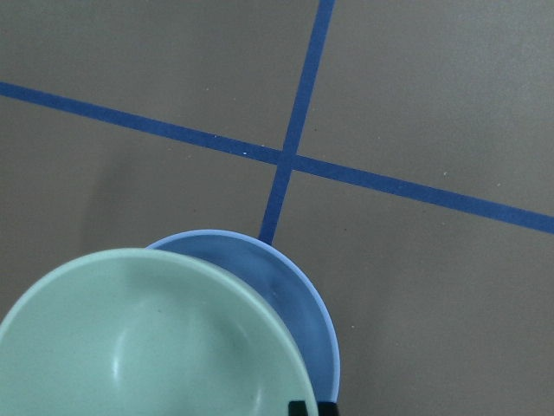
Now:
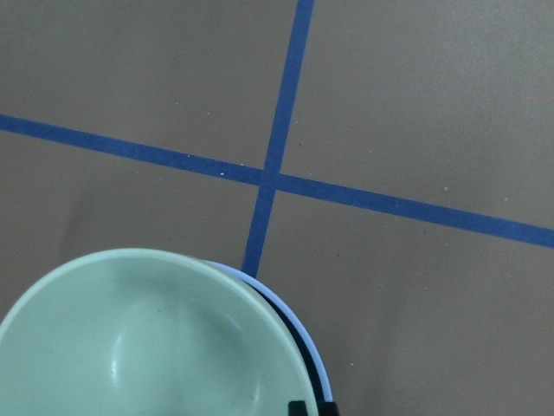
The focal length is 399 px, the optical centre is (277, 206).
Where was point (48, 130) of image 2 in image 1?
[91, 108]
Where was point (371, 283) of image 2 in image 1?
[374, 255]
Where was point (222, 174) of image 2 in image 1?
[244, 154]
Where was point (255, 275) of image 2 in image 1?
[271, 243]
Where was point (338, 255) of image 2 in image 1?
[345, 229]
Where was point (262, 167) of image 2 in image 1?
[281, 149]
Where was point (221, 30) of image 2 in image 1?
[249, 24]
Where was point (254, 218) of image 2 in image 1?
[272, 194]
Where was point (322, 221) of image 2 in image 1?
[332, 198]
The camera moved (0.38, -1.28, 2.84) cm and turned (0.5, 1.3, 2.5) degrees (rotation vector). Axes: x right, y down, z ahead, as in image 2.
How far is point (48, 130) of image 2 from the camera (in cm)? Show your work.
Match in image 1: (91, 108)
Lens distortion: small
With the camera's turn undone = (91, 108) rotated by (-0.5, -1.3, -2.5) degrees = (76, 119)
Parallax in x = 76 - 48 = 28 px
Pixels from centre = 76 - 277 = -201 px
Depth = (focal length × move right - pixels from centre × move ahead) / parallax = (399 × 0.38 - (-201) × 2.84) / 28 = (151.62 - (-570.84)) / 28 = 722.46 / 28 = 25.8 cm
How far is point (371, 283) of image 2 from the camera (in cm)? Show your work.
Match in image 1: (374, 255)
Lens distortion: small
With the camera's turn undone = (374, 255) rotated by (-0.5, -1.3, -2.5) degrees = (367, 254)
Parallax in y = 254 - 283 = -29 px
Pixels from centre = 254 - 206 = 48 px
Depth = (focal length × move down - pixels from centre × move ahead) / parallax = (399 × (-1.28) - 48 × 2.84) / (-29) = (-510.72 - 136.32) / (-29) = -647.04 / (-29) = 22.3 cm
